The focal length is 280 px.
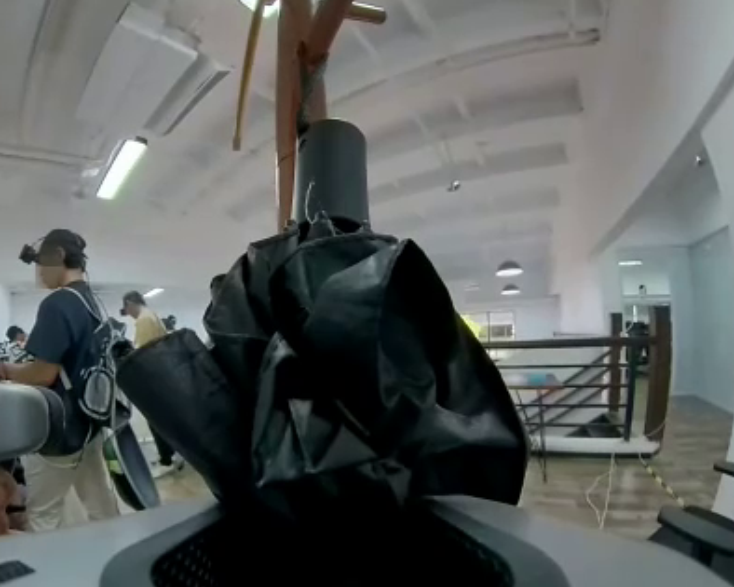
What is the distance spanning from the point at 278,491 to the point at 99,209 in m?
4.814

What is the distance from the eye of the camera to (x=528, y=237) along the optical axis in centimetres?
456.9

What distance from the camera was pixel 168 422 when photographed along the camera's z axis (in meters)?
0.064

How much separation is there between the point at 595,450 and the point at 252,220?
17.174ft

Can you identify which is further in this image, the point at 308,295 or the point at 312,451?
the point at 308,295

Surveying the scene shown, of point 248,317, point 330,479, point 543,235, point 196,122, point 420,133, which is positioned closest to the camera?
point 330,479

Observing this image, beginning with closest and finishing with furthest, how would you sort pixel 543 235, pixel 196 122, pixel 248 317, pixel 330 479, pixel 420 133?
pixel 330 479
pixel 248 317
pixel 196 122
pixel 420 133
pixel 543 235

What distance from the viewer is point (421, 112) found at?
291.9 cm

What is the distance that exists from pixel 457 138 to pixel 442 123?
0.312 m

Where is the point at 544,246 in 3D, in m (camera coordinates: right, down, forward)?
(2.985, -0.867, 4.450)

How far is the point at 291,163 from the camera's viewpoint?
0.142 metres

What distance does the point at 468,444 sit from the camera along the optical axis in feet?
0.272

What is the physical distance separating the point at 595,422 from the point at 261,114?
14.976 ft

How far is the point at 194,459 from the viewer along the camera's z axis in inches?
2.52

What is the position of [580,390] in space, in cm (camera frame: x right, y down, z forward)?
(241.7, 97.3, 264.4)

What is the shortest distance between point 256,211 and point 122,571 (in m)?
4.634

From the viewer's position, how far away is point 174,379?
68 millimetres

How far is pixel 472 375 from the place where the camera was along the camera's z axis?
0.312 ft

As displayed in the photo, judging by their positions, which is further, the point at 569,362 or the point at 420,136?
the point at 420,136

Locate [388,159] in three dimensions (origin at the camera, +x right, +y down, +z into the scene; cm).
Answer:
(29.4, -177.2, 366.2)

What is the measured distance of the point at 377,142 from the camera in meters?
3.374

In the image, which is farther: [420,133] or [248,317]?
[420,133]

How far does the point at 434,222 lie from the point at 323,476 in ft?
17.326
